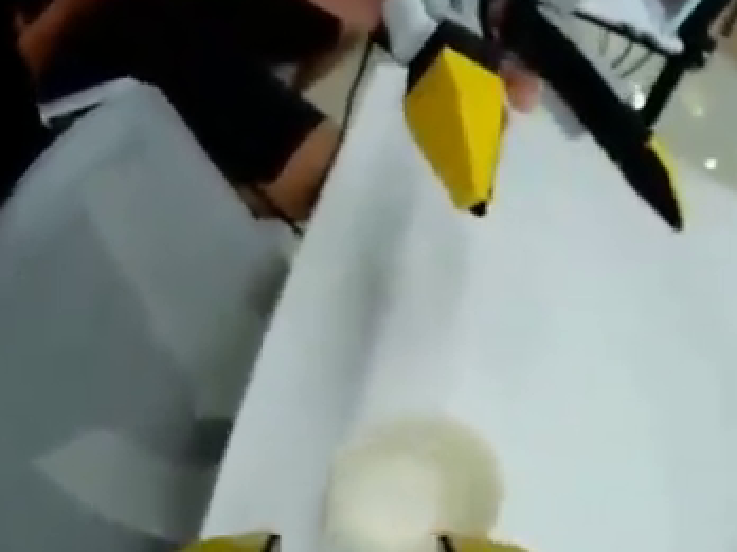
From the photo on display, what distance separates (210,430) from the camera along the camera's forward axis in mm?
301

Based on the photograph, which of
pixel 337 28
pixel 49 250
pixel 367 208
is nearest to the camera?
pixel 49 250

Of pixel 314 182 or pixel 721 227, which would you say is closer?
pixel 721 227

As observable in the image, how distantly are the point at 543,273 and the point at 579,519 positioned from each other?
197mm

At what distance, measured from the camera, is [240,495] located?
0.805 feet

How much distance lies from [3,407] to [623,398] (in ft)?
1.344

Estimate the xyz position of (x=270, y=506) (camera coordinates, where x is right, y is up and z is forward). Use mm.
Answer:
(-60, -139, 244)

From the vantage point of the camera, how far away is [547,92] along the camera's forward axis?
207 millimetres

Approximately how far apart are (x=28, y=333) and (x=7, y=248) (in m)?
0.046

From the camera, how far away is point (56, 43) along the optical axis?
51.6cm

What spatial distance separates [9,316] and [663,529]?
1.457ft

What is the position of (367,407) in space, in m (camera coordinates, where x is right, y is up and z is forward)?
(0.000, -0.085, 0.284)

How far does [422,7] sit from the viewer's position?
129mm

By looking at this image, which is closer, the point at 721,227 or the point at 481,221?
the point at 481,221

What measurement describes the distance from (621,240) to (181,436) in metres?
0.420

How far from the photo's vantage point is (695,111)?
2.045m

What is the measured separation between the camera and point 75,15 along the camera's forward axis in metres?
0.498

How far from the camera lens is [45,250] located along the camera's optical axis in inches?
7.44

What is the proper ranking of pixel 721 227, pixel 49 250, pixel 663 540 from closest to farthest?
pixel 49 250, pixel 663 540, pixel 721 227

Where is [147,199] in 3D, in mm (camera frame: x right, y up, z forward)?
(-130, 49, 244)

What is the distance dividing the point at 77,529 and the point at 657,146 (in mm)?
395

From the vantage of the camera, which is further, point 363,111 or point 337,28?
point 337,28

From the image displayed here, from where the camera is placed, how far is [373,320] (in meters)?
0.320
